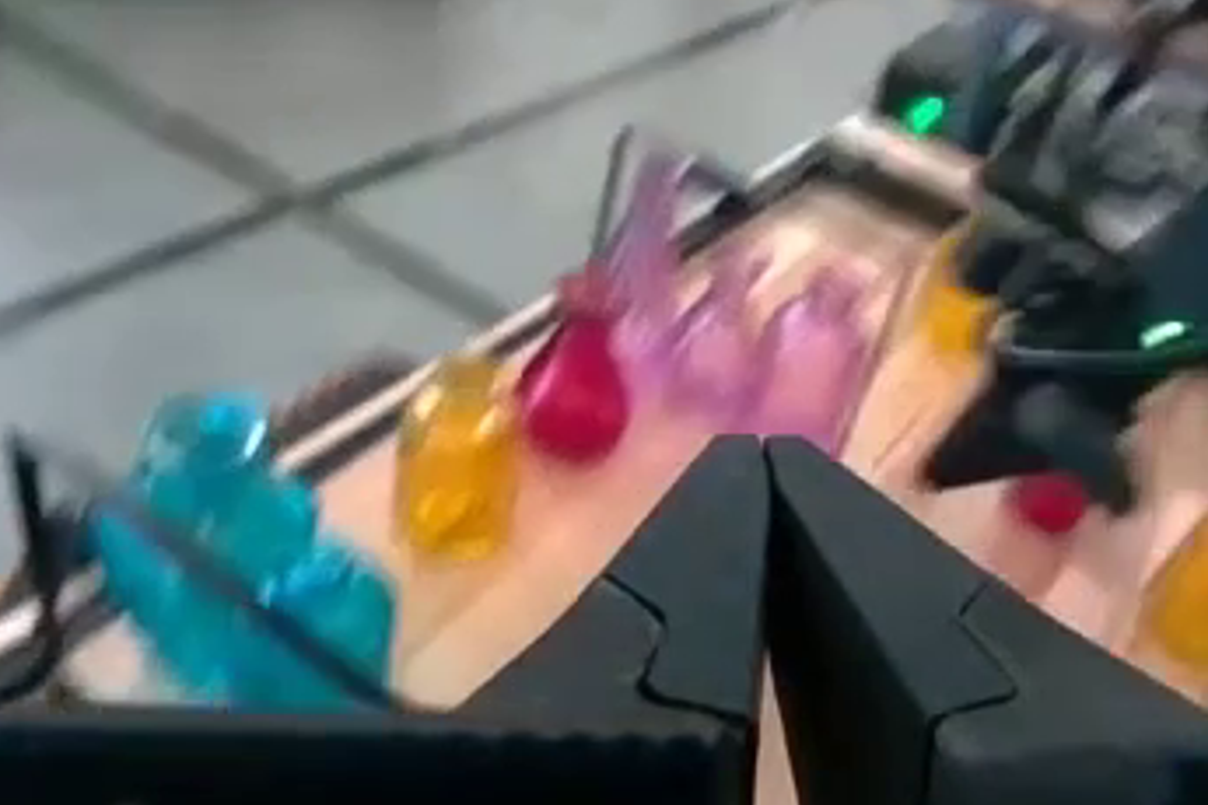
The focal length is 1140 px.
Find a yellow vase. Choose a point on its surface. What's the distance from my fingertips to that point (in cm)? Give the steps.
Where the fingertips would meet: pixel (774, 487), depth ≈ 11.0 cm
Yellow vase: pixel (456, 432), depth ≈ 53.3 cm
Ahead = object depth - fingertip depth = 53.3 - 11.0 = 42.3 cm
Right of the fingertips ≈ -10.9 cm
Down from the fingertips ≈ 4.8 cm
Distance = sqrt(ahead^2 + right^2 + down^2) = sqrt(42.3^2 + (-10.9)^2 + 4.8^2) = 43.9 cm
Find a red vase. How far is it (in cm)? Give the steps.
Pixel: (572, 386)
Edge pixels: (557, 297), (584, 463)
Span in pixels = sqrt((584 - 557)^2 + (463 - 297)^2) = 168 px
Actual span ≈ 9.7 cm
Distance from the camera = focal length * actual span / span in pixels = 1140 * 9.7 / 168 = 65.8 cm
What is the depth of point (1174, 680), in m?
0.66
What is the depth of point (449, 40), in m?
3.40
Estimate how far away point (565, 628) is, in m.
0.07
